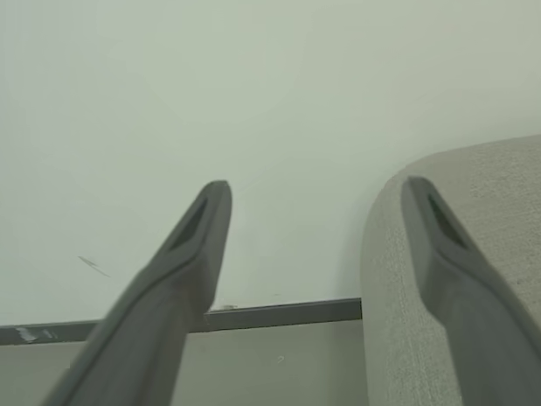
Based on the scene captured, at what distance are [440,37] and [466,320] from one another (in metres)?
0.384

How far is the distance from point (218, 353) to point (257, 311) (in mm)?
84

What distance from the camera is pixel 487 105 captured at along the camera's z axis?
0.428 m

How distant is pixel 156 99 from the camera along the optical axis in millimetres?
483

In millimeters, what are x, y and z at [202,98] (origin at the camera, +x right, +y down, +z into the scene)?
(-73, -114, 473)

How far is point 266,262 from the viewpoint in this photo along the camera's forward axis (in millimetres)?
623

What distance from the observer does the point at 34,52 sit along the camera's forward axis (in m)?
0.468

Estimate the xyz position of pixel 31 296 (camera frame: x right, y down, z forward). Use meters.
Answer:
(-0.386, 0.150, 0.739)

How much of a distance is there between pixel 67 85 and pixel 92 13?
0.303ft

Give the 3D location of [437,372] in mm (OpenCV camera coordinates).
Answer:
(93, 93, 244)

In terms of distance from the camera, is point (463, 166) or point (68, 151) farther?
point (68, 151)

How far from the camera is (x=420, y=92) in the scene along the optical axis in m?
0.430

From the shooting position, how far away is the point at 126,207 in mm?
591

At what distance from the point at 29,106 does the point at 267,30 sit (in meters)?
0.298

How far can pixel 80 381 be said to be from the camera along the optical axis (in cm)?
6.5

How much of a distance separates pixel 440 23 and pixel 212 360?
550 mm

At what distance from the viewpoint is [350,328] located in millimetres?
664

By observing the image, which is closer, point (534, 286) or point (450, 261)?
point (450, 261)

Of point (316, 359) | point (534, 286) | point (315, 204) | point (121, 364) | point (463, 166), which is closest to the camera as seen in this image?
point (121, 364)

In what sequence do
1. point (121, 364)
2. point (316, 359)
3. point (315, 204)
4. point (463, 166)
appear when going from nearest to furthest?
point (121, 364)
point (463, 166)
point (315, 204)
point (316, 359)

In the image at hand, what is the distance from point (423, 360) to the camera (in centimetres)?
25.6

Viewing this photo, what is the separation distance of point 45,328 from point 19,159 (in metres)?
0.355

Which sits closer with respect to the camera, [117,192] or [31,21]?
[31,21]
